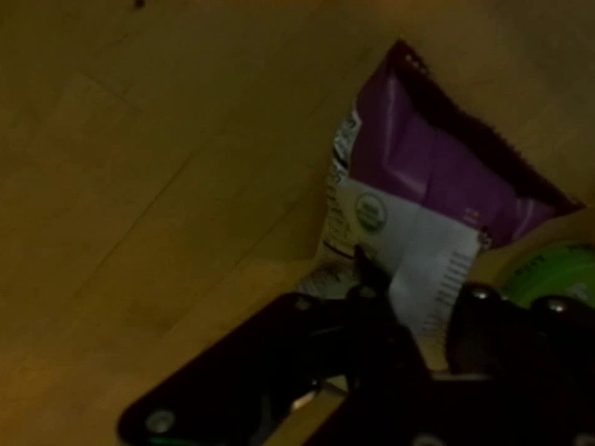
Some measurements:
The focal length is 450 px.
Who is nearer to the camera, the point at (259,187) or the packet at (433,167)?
packet at (433,167)
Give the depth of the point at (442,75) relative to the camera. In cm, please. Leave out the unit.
16.2
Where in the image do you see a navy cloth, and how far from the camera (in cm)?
no navy cloth in this image
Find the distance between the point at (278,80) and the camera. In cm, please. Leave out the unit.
15.9
